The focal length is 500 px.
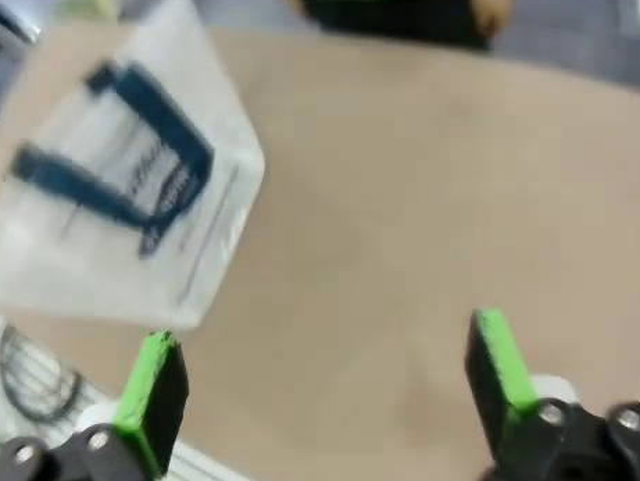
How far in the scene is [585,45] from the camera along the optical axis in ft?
4.793

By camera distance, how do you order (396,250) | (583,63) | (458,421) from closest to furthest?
1. (458,421)
2. (396,250)
3. (583,63)

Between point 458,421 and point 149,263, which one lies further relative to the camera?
point 149,263

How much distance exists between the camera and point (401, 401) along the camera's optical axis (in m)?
0.529

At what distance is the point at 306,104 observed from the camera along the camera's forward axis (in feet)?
2.134

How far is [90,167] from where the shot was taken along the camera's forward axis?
454mm

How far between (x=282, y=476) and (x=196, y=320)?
22.4 centimetres

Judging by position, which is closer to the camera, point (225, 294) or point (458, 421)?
point (458, 421)

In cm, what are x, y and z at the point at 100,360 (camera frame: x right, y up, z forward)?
(-31.0, -17.5, 65.8)

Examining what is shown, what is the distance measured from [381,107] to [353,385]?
34.0 cm

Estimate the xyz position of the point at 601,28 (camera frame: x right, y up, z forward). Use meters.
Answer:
(1.003, 0.715, 1.458)

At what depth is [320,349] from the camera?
56.9cm

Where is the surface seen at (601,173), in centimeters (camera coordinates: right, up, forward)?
(33.2, 7.4, 52.4)

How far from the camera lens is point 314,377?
1.847 ft

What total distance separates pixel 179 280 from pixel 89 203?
0.606ft

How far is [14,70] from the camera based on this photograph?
8.024 ft

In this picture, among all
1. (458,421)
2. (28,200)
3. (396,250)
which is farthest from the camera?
(396,250)

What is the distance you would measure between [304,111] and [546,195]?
32.5 cm

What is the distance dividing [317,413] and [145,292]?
25.0 centimetres

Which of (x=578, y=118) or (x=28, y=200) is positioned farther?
(x=578, y=118)

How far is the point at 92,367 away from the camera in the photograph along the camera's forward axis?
0.659m

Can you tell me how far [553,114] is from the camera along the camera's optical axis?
557 millimetres

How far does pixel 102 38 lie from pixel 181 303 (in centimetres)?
56.1
